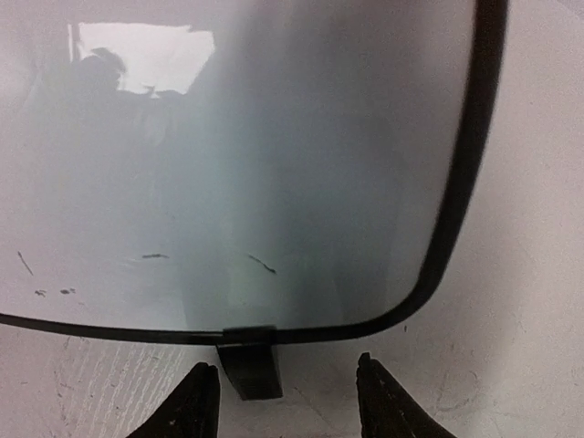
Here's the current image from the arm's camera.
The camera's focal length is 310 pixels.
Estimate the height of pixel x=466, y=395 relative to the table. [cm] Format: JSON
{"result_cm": 0.0}

